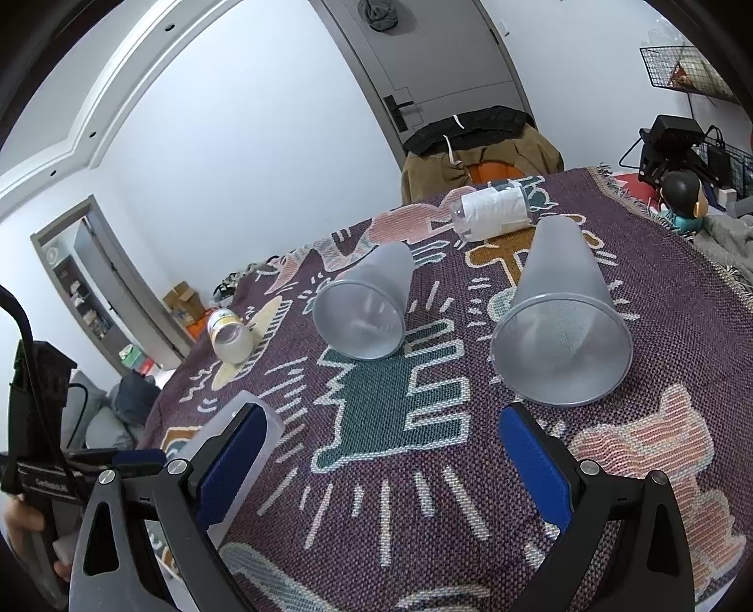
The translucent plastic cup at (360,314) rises 80 mm from the table.
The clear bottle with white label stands 62 mm high.
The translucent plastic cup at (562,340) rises 86 mm from the table.
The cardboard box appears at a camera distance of 2211 mm.
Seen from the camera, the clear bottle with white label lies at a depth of 383 mm.
